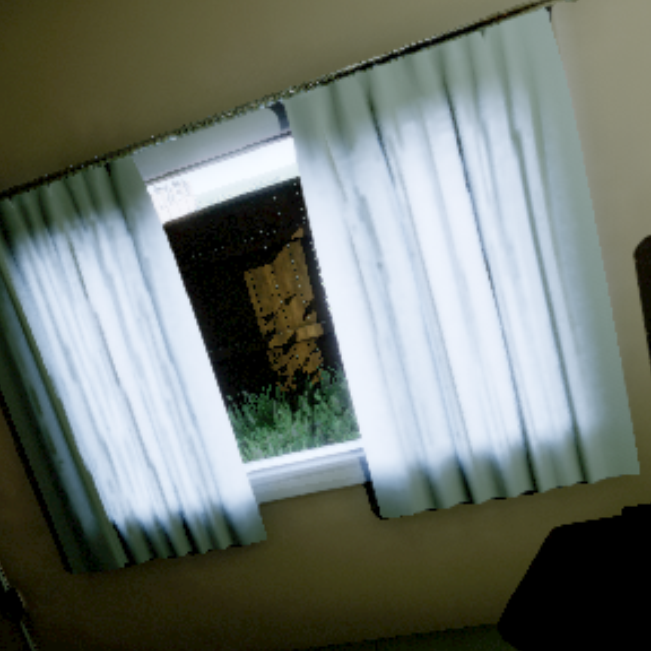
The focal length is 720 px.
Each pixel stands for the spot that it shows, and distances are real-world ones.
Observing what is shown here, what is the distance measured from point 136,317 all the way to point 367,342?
821mm

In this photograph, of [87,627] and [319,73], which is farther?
[87,627]

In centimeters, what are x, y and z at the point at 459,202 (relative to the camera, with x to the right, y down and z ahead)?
(40, -38, 247)

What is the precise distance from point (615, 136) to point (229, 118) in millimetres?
1178

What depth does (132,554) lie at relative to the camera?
2.80m

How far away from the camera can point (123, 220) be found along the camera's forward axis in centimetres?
248

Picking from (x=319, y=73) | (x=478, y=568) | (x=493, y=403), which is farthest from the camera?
(x=478, y=568)

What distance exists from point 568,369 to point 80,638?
7.46ft

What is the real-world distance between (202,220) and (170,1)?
505 cm

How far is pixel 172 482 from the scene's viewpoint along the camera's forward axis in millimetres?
2712

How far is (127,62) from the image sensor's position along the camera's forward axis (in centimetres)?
240

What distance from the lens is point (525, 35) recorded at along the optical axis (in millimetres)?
2340

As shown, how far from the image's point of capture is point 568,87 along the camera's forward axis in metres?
2.44

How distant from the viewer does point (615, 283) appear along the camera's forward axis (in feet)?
8.49

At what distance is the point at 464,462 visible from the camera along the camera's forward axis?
2.68 m

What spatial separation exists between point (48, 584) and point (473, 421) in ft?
6.20

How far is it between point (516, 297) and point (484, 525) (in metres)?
0.88

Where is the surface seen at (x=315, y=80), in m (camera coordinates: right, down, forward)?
(-0.05, -0.75, 2.35)

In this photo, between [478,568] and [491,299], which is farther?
[478,568]

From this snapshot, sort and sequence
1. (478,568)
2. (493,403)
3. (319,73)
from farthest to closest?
(478,568) → (493,403) → (319,73)

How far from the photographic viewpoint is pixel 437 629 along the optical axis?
116 inches

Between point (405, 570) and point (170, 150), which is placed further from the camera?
point (405, 570)

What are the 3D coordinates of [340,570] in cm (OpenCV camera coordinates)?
(4, 98, 288)
